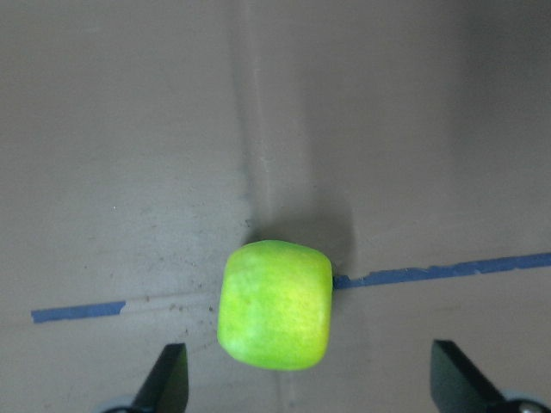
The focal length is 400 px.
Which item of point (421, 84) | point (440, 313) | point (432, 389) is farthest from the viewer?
point (440, 313)

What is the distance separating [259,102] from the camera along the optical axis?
0.274m

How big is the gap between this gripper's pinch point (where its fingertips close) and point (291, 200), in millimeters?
138

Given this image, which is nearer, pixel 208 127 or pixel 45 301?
pixel 208 127

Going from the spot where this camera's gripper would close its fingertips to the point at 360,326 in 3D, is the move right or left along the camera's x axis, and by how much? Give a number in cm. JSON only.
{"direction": "right", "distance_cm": 4.8}

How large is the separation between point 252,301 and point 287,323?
23mm

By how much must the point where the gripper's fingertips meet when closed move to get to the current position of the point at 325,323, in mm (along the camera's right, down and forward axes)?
(15, 9, 71)

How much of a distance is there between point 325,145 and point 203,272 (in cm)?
12.7

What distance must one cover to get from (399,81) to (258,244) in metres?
0.146

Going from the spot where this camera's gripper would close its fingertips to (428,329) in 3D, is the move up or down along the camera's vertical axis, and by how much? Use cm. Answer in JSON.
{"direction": "down", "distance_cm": 3.3}

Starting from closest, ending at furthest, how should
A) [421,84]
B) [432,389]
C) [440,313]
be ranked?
1. [432,389]
2. [421,84]
3. [440,313]

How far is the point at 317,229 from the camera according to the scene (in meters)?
0.286

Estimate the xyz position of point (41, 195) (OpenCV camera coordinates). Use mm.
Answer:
(-173, -6, 288)

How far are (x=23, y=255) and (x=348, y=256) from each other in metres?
0.240

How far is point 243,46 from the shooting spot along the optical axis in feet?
0.883

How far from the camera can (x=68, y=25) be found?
0.270 m

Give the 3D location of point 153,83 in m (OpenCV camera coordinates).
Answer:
(-0.088, -0.083, 0.274)

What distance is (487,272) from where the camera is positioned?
0.941 ft

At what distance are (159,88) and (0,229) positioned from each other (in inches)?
6.28

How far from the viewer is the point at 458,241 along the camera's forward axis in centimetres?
28.4

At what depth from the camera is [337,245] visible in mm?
287

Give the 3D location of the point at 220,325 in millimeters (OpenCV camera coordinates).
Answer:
(-36, 73, 237)

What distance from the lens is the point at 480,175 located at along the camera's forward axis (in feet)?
0.909

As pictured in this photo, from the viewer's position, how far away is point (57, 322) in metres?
0.302

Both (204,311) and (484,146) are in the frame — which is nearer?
(484,146)

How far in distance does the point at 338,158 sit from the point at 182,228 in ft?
0.403

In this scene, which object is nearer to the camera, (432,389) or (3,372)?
(432,389)
